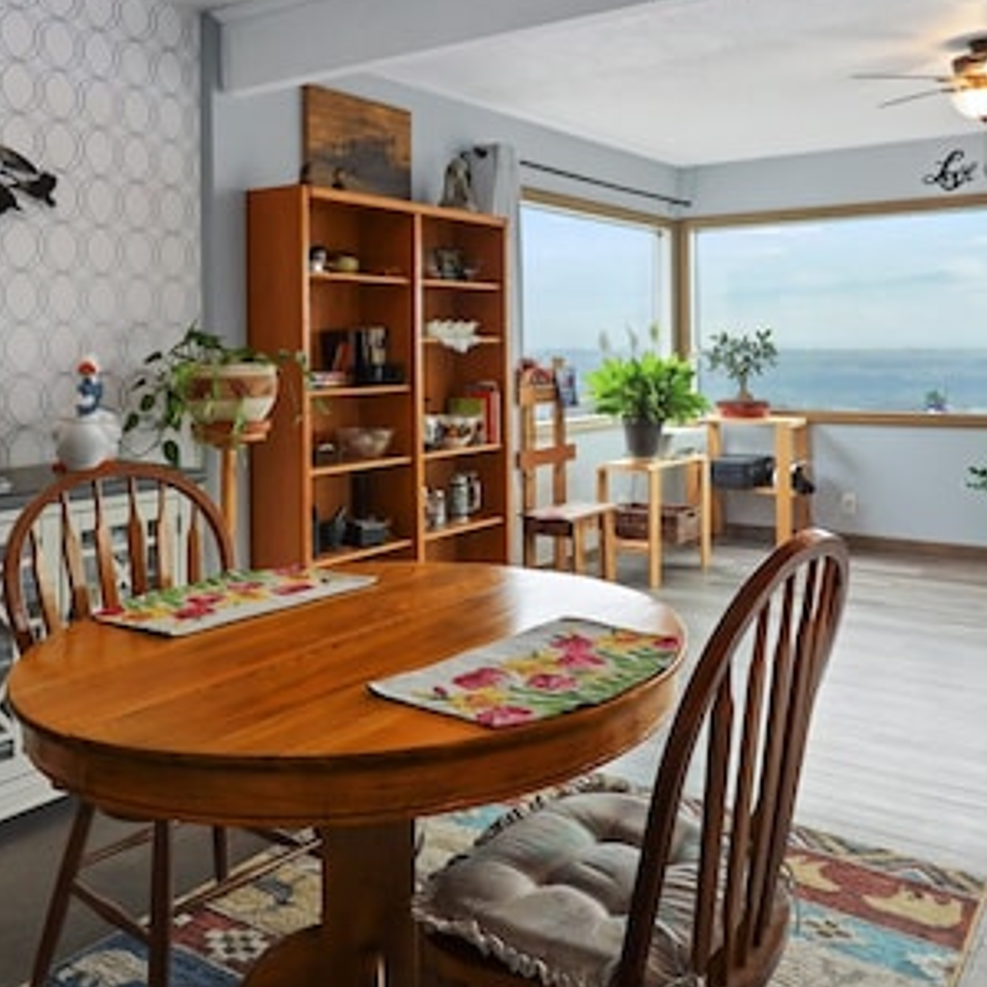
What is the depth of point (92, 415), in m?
2.905
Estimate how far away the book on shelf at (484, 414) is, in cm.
448.8
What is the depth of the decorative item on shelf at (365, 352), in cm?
391.8
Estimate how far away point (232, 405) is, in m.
3.092
